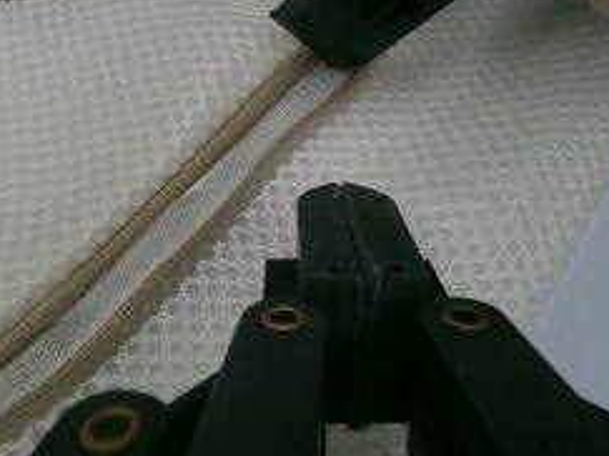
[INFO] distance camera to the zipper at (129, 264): 4.3 in
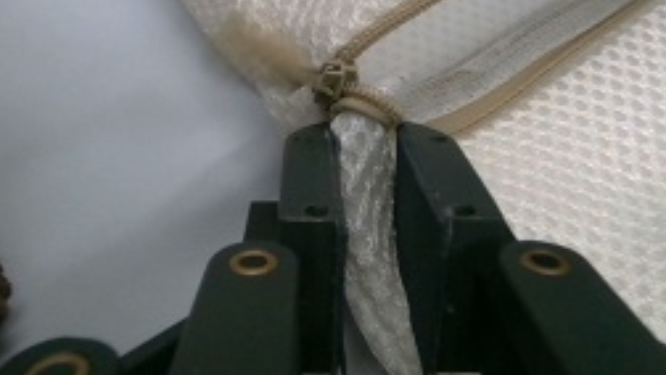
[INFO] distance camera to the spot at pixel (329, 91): 4.2 in
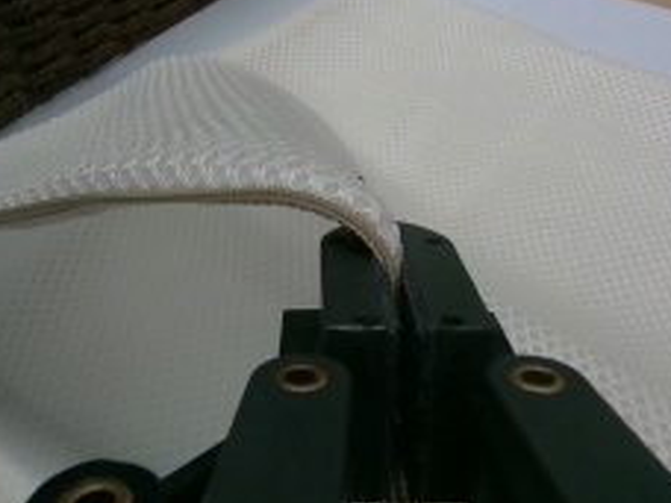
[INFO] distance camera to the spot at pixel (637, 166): 10.1 in
